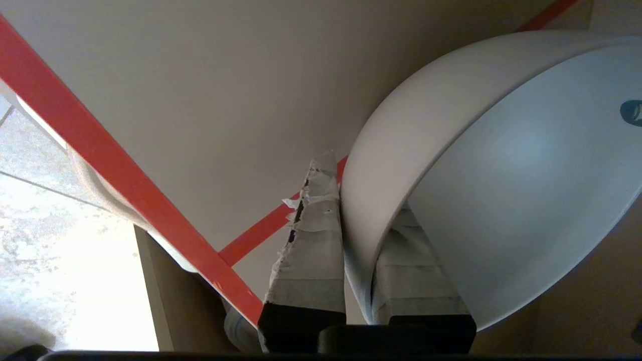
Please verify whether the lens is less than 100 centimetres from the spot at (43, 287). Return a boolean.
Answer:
True
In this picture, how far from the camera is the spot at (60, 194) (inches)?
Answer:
Approx. 20 inches
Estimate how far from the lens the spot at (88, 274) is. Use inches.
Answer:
Approx. 23 inches
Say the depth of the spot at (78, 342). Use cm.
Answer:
Approx. 63 centimetres
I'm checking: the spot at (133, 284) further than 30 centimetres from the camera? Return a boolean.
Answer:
True
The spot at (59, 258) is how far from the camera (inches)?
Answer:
Approx. 22 inches
